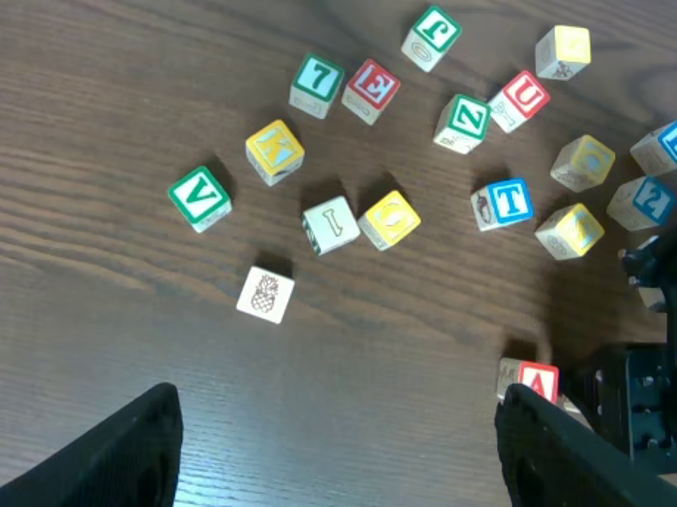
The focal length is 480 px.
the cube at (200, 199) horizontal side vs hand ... left
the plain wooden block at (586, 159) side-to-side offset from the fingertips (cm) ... right: 19.1
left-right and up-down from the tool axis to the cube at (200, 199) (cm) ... left: 8.9, down: 4.0
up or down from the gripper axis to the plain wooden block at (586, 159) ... down
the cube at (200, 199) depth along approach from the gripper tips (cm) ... 22.3
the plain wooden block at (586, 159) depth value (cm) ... 36.3
